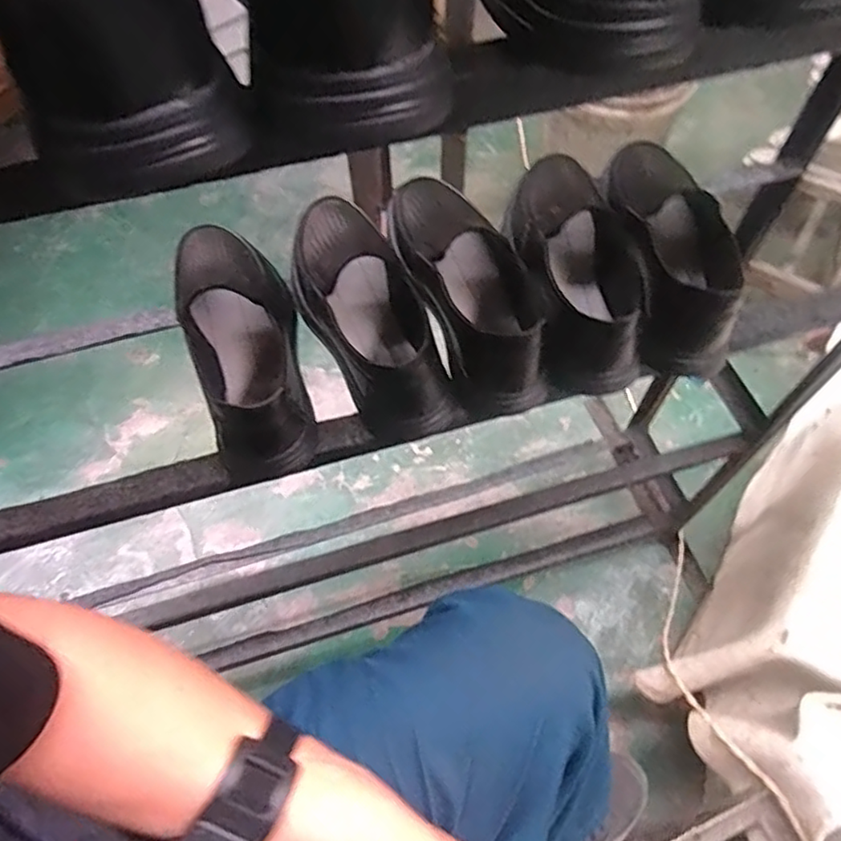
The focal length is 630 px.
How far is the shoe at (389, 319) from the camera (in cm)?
56.1
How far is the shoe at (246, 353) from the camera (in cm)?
54.3
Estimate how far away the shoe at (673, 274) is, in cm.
57.8
